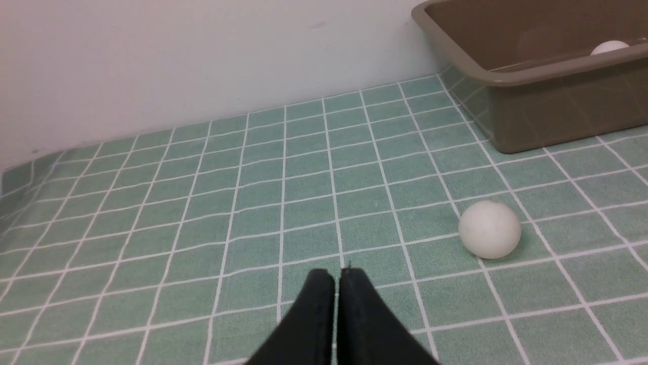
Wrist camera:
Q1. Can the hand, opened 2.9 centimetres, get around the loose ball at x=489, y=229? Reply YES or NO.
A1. NO

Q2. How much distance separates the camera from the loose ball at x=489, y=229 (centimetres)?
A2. 30.3 centimetres from the camera.

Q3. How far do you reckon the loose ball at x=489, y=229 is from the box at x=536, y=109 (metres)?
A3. It comes to 0.126 metres.

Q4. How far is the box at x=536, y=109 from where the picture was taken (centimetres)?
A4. Estimated at 36.8 centimetres.

